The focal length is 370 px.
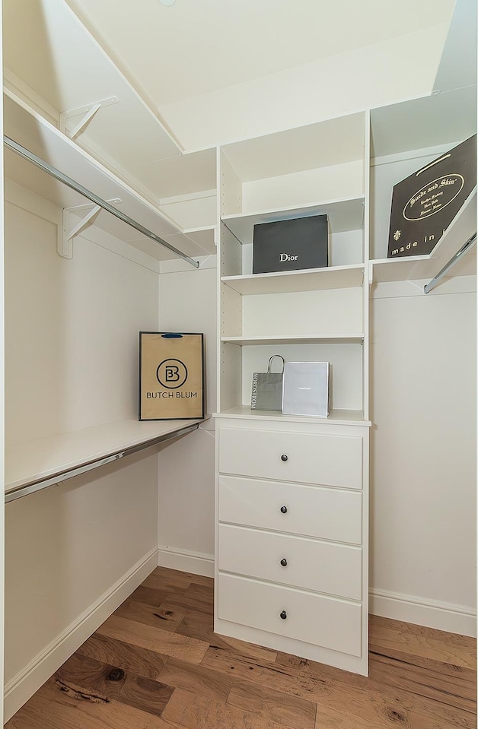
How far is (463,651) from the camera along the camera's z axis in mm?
1582

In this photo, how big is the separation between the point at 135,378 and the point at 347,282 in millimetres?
1221

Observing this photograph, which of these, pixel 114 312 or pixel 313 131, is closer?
pixel 313 131

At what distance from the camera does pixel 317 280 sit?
1.72m

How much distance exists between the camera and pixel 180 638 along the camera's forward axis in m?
1.65

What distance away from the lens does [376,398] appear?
1.84 meters

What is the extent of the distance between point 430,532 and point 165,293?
6.21 feet

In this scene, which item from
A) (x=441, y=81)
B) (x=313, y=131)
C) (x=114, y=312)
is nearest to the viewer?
(x=441, y=81)

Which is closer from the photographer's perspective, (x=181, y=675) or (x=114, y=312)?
(x=181, y=675)

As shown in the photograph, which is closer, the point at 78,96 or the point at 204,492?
the point at 78,96

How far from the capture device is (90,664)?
150 centimetres

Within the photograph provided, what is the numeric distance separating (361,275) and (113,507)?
5.32 ft

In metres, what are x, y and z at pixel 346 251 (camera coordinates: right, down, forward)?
(0.54, -0.57, 1.86)

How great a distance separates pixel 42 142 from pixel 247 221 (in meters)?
0.89

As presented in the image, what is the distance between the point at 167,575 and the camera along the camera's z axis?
2149 millimetres

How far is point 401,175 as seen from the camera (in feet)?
5.89

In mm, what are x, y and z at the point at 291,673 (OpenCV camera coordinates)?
(210, 1227, 1477)

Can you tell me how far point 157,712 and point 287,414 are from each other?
3.87ft

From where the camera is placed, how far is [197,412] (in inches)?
79.1

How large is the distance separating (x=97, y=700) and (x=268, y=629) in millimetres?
691

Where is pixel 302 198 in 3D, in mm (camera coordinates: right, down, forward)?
(330, -867, 1937)

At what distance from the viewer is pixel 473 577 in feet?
5.49

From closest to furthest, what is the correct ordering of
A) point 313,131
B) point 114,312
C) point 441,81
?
1. point 441,81
2. point 313,131
3. point 114,312
